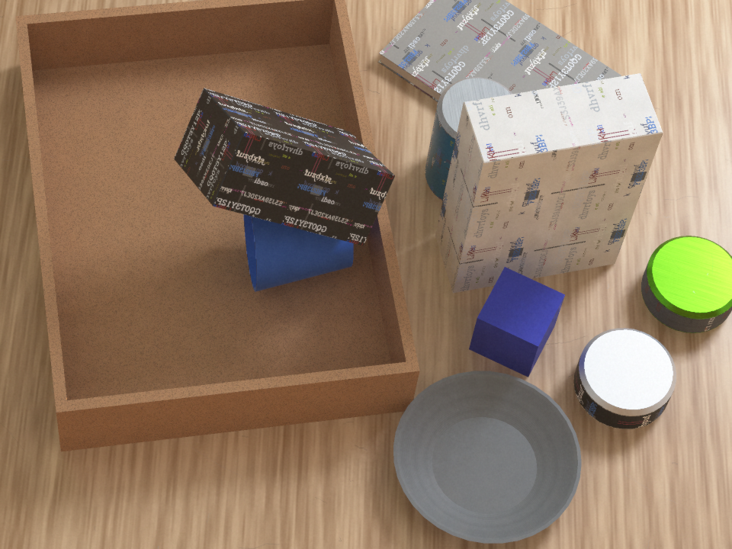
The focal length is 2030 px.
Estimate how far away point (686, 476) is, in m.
1.742
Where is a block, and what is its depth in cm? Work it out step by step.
Position in the image: (516, 322)
Edge pixels: (497, 361), (535, 281)
Size in the image = √((535 - 497)² + (361 - 281)²) = 89 px
True size ≈ 7.9 cm
Depth = focal length · true size / size in the image = 2030 · 7.9 / 89 = 180.2 cm
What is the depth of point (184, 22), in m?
1.869
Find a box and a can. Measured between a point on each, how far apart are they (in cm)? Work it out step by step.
Box: pixel (283, 168), depth ≈ 165.7 cm
Can: pixel (624, 378), depth ≈ 174.5 cm
Offset in the image plane ≈ 33.9 cm
Depth offset = 174.5 - 165.7 = 8.8 cm
Distance = √(offset in the image plane² + depth offset²) = √(33.9² + 8.8²) = 35.0 cm
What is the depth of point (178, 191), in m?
1.841
